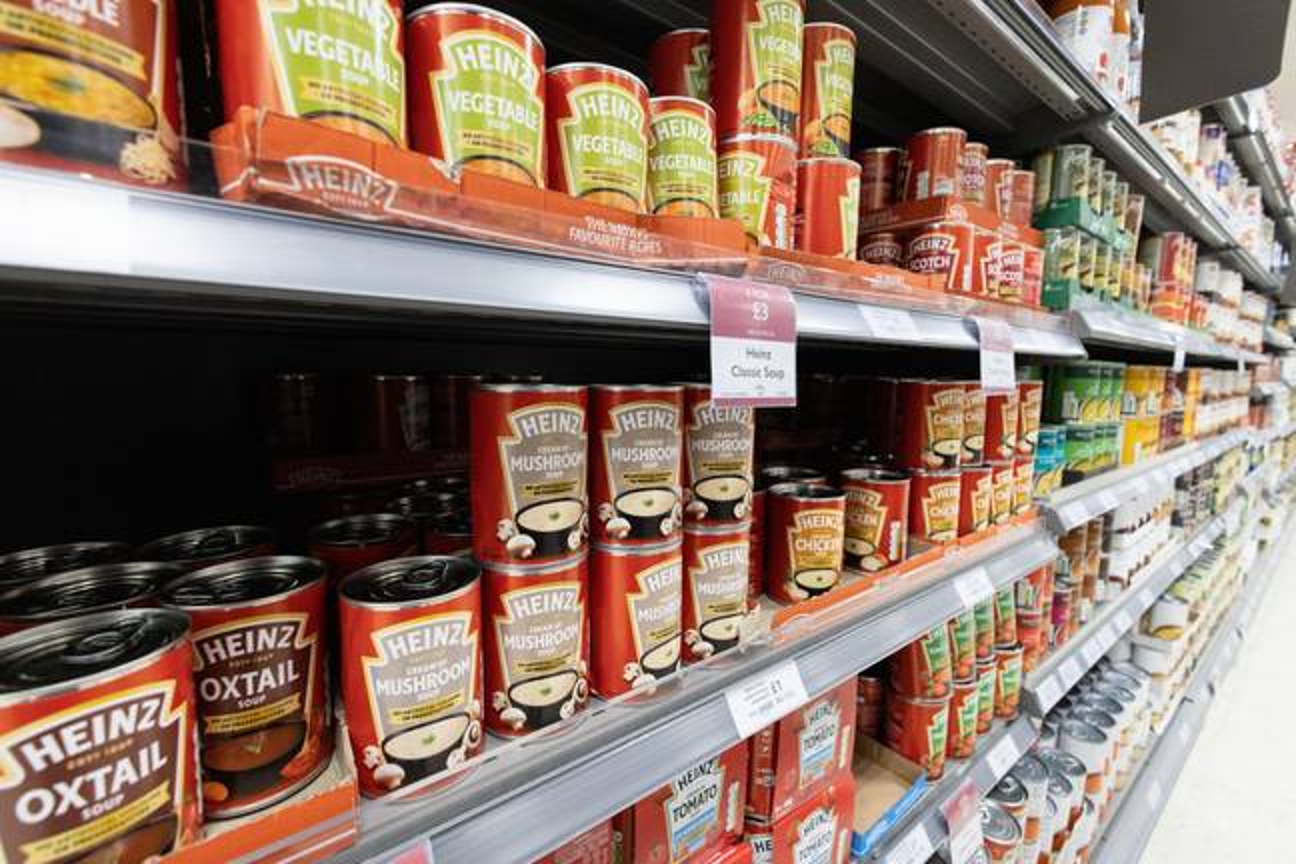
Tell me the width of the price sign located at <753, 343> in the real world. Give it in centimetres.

7.1 centimetres

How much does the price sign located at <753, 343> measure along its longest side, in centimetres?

10.6 centimetres

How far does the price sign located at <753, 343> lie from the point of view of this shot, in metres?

0.610 metres

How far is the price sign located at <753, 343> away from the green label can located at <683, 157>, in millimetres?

181 millimetres

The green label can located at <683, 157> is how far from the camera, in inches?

25.5 inches

